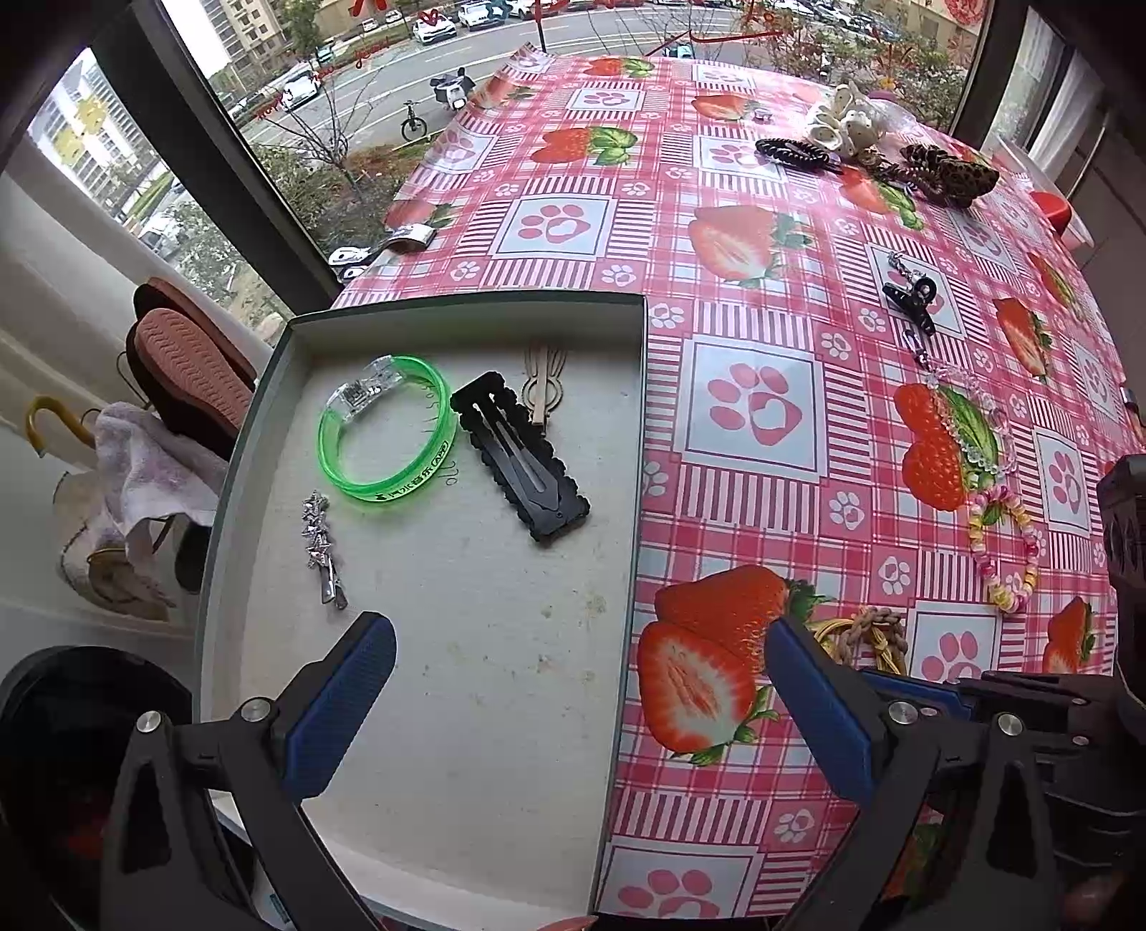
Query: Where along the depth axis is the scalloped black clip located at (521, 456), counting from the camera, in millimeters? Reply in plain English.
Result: The z-distance from the camera to the scalloped black clip located at (521, 456) is 196 millimeters.
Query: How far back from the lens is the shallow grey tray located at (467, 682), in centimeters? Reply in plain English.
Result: From the lens, the shallow grey tray located at (467, 682) is about 17.2 centimeters away.
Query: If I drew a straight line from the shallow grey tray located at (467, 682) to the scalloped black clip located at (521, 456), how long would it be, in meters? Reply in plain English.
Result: Between the shallow grey tray located at (467, 682) and the scalloped black clip located at (521, 456), the distance is 0.102 meters.
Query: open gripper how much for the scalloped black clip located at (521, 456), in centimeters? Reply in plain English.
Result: The estimated width of the scalloped black clip located at (521, 456) is 2.9 centimeters.
